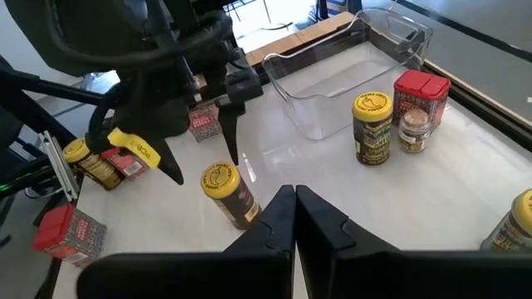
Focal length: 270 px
**Question:** Hey, in this wrist-cam shot, is the red box @ (421,87) down or up from the yellow-lidded round spice jar @ (224,187)?
**Answer:** Up.

**Question:** With respect to the picture, does the yellow tag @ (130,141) head down or up to reach the yellow-lidded round spice jar @ (224,187)?
**Answer:** Down.

**Question:** Horizontal direction for moving the red box @ (421,87) to the yellow tag? (left/right)
**Answer:** Left.

**Question:** To place the yellow-lidded round spice jar @ (224,187) at the yellow tag, which direction across the image would it travel, left or right?
**Answer:** Left.

**Question:** With the wrist camera held in place, toward which side should the small brown-lidded jar @ (414,125) be moved to centre it horizontally in the image?
**Answer:** Left.

**Question:** Is the yellow tag farther from the camera than the red box @ (421,87)? Answer farther if so, closer if not.
**Answer:** Closer.

